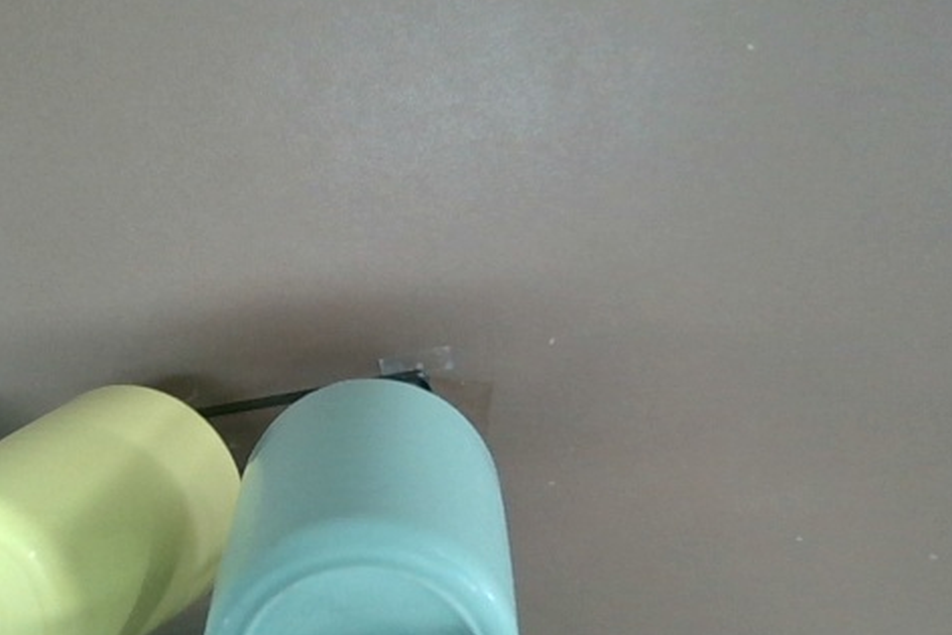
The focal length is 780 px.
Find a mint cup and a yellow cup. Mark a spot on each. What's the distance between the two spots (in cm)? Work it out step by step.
Mint cup: at (368, 595), depth ≈ 13.3 cm
Yellow cup: at (45, 545), depth ≈ 16.2 cm
Offset in the image plane ≈ 7.0 cm
Depth offset = 16.2 − 13.3 = 2.9 cm
Total distance = √(offset in the image plane² + depth offset²) = √(7.0² + 2.9²) = 7.6 cm
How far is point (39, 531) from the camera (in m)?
0.163
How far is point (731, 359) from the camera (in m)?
0.332
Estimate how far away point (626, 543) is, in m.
0.351
